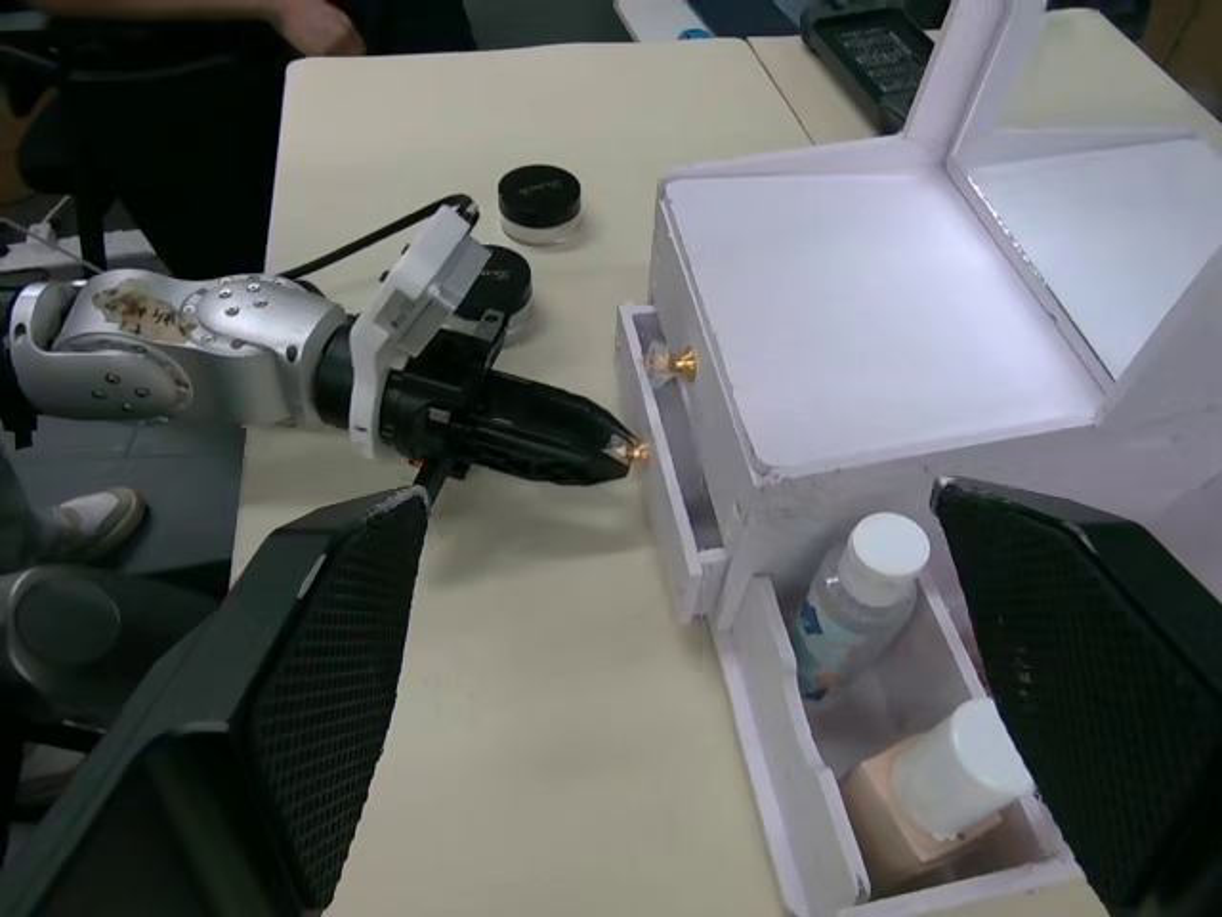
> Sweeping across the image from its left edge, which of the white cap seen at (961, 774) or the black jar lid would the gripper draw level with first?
the black jar lid
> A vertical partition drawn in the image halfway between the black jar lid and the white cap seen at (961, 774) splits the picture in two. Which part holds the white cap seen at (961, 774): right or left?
right
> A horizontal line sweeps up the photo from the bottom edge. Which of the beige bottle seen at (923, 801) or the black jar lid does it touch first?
the beige bottle
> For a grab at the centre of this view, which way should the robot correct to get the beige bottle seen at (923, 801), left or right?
right
